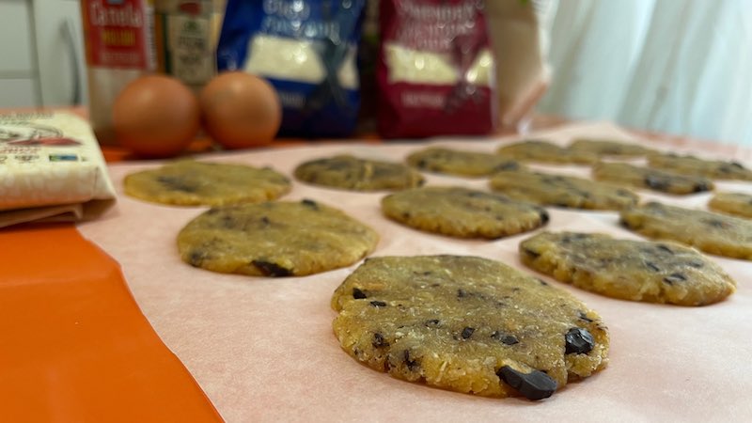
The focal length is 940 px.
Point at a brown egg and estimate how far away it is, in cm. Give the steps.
Pixel: (156, 116)
Edges: (113, 117), (200, 116)
Span in the image = sqrt((200 - 113)^2 + (117 - 116)^2) = 87 px
Real span ≈ 4.3 cm
Distance from the camera = focal length * real span / span in the image = 940 * 4.3 / 87 = 46.5 cm
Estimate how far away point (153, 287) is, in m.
0.319
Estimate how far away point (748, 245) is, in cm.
37.9
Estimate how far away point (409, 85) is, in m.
0.596
